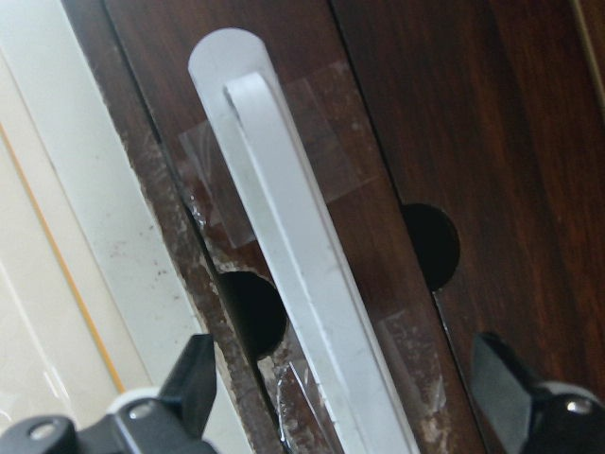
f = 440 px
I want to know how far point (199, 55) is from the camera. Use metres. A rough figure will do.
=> Approximately 0.16 metres.
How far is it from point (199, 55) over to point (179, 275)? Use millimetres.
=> My estimate is 84 millimetres.
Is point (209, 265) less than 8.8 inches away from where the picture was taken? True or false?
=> True.
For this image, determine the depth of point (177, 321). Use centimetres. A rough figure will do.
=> 18 centimetres from the camera.
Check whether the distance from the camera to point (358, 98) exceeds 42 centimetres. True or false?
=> False.
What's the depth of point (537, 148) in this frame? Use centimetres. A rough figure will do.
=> It's about 19 centimetres away.
